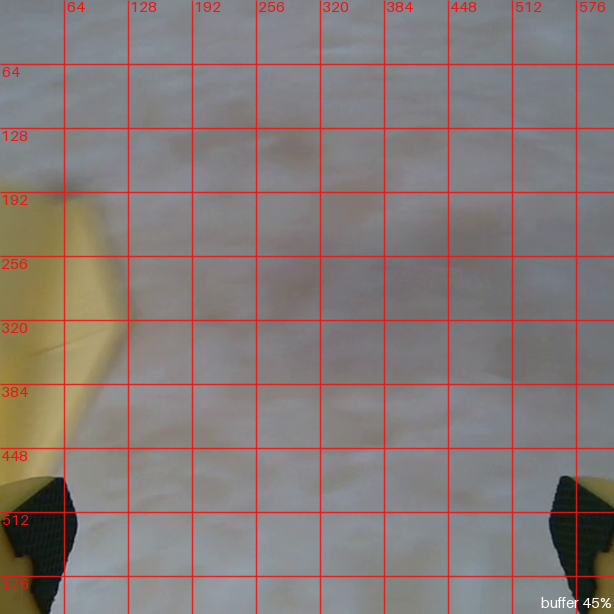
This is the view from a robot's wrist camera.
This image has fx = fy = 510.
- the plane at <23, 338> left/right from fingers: 6.7 inches left.
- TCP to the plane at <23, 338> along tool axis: 7.5 inches.
